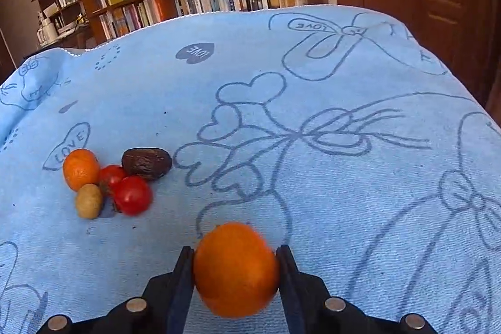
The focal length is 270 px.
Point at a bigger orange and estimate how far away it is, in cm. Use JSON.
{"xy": [237, 278], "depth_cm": 9.8}
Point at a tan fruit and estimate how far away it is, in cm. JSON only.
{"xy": [89, 198], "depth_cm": 18.7}
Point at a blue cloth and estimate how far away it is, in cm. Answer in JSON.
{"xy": [315, 126], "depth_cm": 22.1}
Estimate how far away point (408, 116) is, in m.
0.212
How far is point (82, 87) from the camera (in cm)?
39.1
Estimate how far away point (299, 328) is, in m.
0.070
